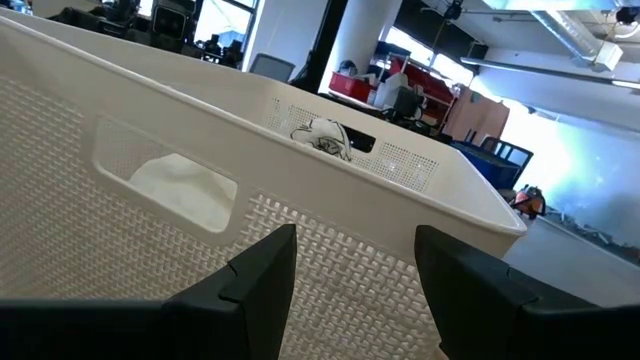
Give me the range from the camera to the spot at pixel (x=419, y=238).
1: 5.9 cm
2: 15.8 cm
3: 9.7 cm
4: 3.7 cm

3

What's the front-to-back distance from the spot at pixel (x=368, y=289) to the spot at pixel (x=78, y=275), relative to the camera?
1: 6.3 cm
2: 8.8 cm
3: 4.5 cm
4: 3.2 cm

3

Tell me how far it is between the spot at pixel (x=78, y=275) and the spot at pixel (x=258, y=189).
1: 13.3 cm
2: 7.3 cm

1

What depth does the camera see the spot at pixel (x=258, y=189) at?
1: 14.2 cm
2: 27.4 cm

1

